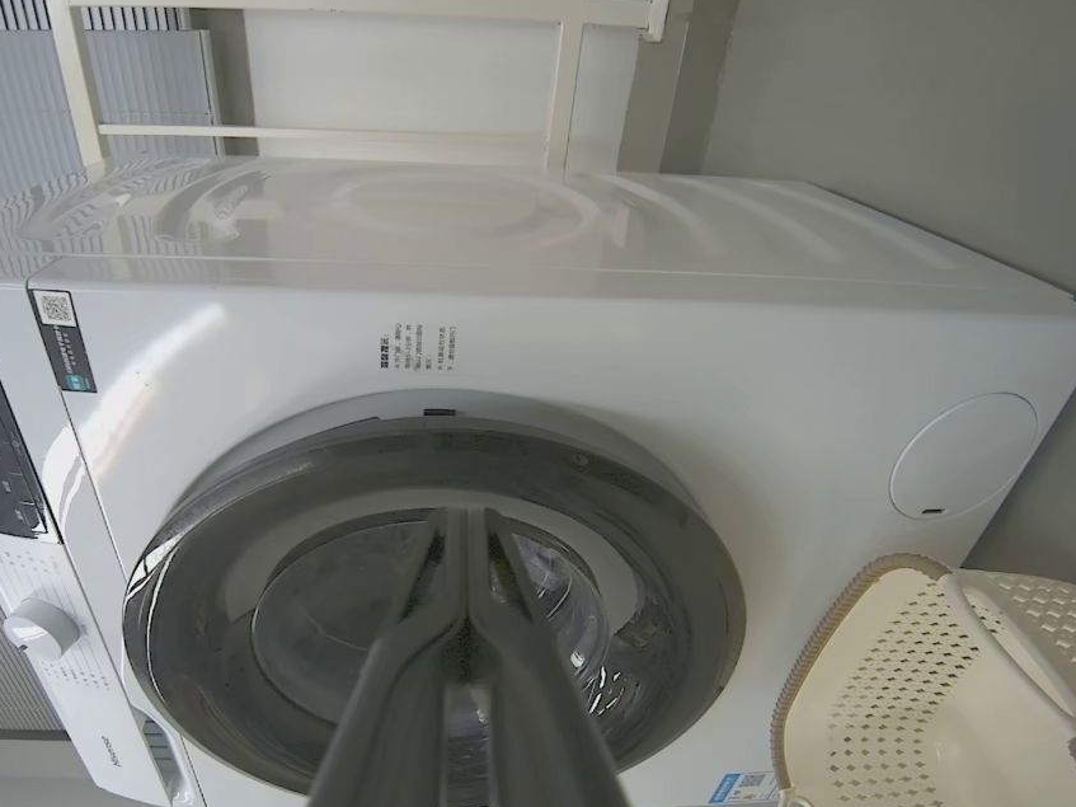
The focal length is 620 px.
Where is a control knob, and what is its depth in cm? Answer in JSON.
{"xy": [42, 625], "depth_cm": 48.2}
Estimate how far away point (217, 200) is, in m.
0.507
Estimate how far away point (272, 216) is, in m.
0.467
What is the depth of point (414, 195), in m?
0.548
